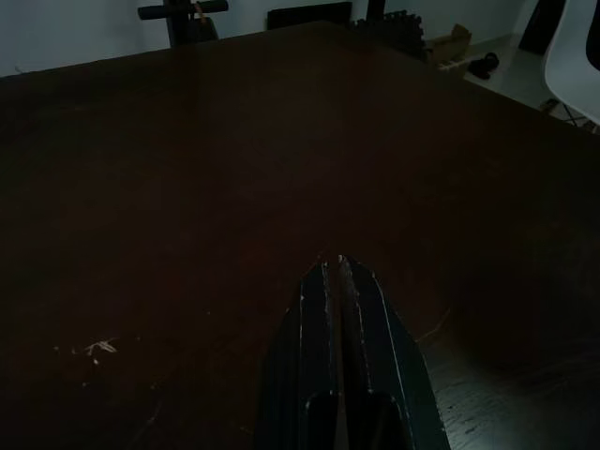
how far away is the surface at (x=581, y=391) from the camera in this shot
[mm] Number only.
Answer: 185
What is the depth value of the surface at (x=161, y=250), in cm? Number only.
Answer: 24.1
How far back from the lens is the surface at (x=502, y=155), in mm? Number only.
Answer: 352
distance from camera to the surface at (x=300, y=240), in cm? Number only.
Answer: 25.4
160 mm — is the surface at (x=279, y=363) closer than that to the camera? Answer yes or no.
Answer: yes
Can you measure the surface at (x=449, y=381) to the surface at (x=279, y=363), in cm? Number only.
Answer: 14.8
